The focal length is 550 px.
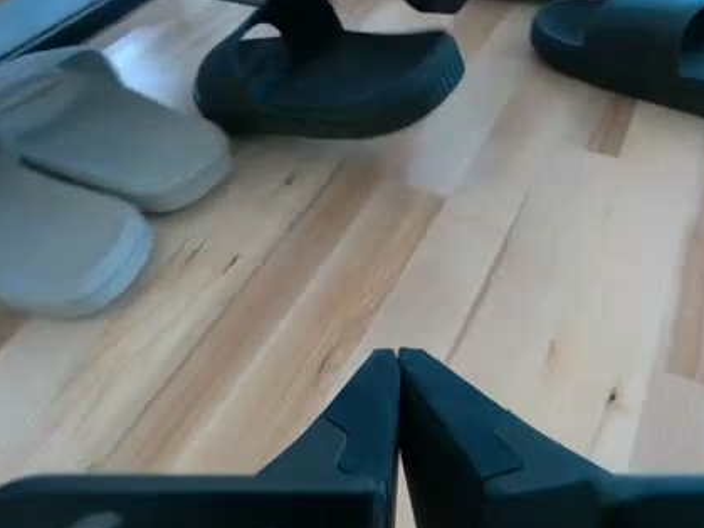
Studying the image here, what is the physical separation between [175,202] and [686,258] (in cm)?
30.4

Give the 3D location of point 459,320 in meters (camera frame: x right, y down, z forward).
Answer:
(0.057, 0.030, 0.289)

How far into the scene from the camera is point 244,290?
12.29 inches

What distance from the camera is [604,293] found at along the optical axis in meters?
0.293

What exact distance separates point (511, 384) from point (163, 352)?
0.589 feet

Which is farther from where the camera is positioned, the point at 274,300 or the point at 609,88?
the point at 609,88

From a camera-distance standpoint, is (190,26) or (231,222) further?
(190,26)

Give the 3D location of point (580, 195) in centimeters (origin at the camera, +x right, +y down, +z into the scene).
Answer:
(14.5, -4.3, 34.5)

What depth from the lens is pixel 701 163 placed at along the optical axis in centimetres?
35.7

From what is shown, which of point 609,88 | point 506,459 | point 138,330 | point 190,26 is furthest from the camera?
point 190,26

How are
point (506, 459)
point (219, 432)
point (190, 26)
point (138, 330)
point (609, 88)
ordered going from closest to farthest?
point (506, 459) < point (219, 432) < point (138, 330) < point (609, 88) < point (190, 26)

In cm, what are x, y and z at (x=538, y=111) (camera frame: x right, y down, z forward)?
(13.9, -11.3, 40.8)

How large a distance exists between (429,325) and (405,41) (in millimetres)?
184

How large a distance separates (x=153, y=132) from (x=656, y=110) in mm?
361

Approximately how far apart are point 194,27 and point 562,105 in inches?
14.04

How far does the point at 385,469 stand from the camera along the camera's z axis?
0.060 m

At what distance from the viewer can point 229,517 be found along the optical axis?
0.033 metres

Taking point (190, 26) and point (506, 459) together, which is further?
point (190, 26)

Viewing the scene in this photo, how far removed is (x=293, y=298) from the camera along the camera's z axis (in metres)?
0.306

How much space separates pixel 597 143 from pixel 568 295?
140 millimetres

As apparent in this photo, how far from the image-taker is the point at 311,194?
36.3 centimetres

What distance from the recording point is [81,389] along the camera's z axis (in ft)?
0.905

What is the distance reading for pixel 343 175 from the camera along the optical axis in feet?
1.227
